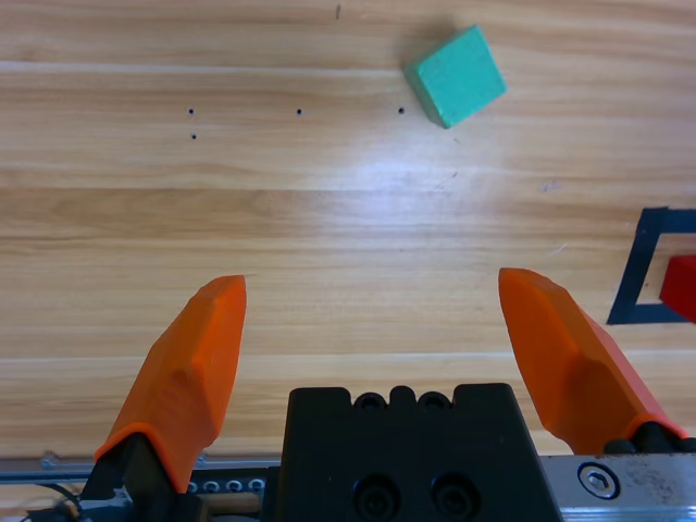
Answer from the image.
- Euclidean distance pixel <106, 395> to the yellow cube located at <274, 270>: not in the image
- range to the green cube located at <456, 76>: 23.6 cm
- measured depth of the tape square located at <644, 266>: 34.0 cm
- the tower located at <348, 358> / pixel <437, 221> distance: not visible
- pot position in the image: no pot visible
